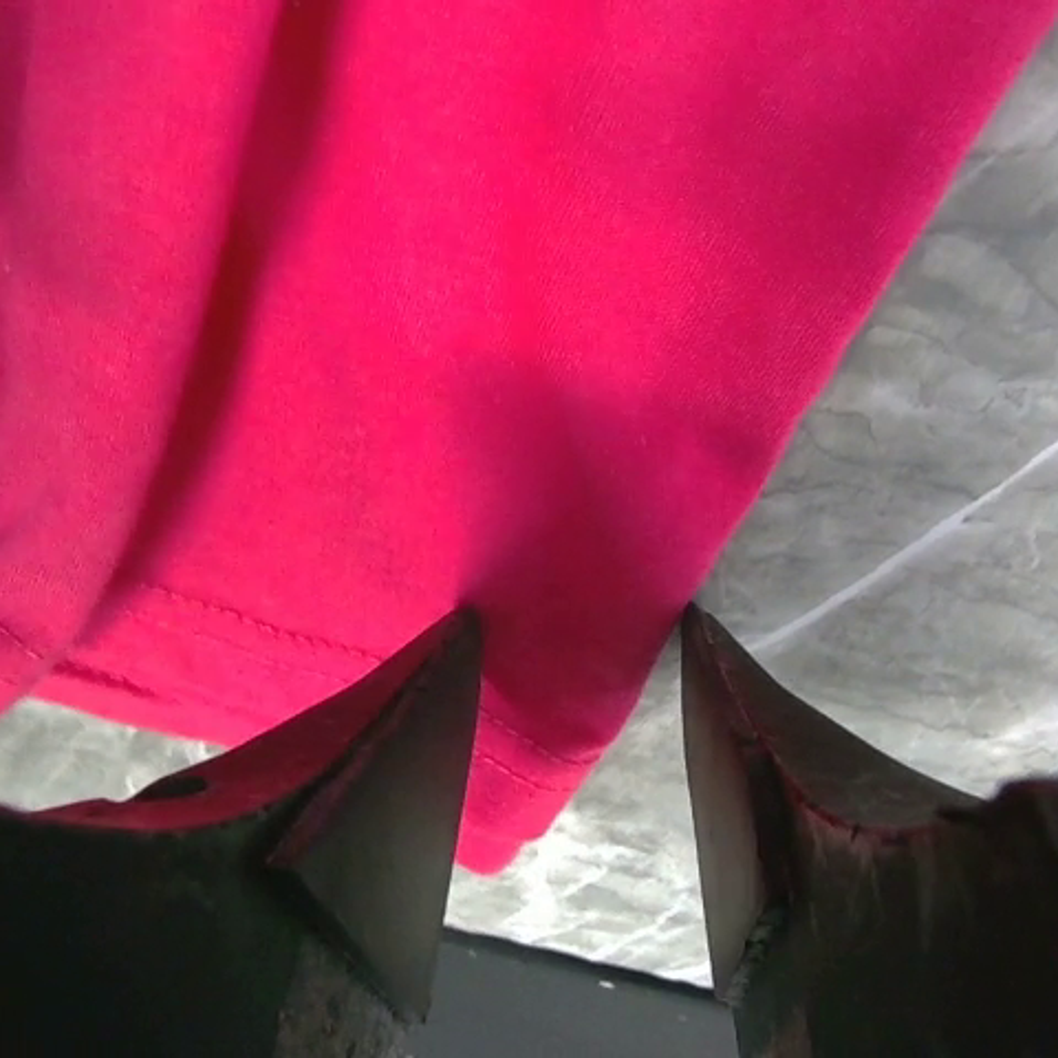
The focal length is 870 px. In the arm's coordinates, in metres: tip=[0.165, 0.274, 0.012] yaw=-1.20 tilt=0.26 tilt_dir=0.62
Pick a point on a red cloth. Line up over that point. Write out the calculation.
Red cloth: at (318, 320)
Where the gripper would land: (576, 631)
Gap right in the image ≈ -0.034 m
Gap up in the image ≈ 0.056 m
Image right, in the arm's axes = (cos(yaw), sin(yaw)) = (cos(-1.20), sin(-1.20)) = (0.362, -0.932)
Image up, in the arm's axes = (-sin(yaw), cos(yaw)) = (0.932, 0.362)
Move = gap right · image right + gap up · image up = -0.034 · (0.362, -0.932) + 0.056 · (0.932, 0.362) = (0.040, 0.052) m
New position = tip + move = (0.165, 0.274) + (0.040, 0.052) = (0.205, 0.326) m
Distance to move = √(0.040² + 0.052²) = 0.066 m
Lined up before moving (within 0.02 m)? 0.066 ≥ 0.02, so no
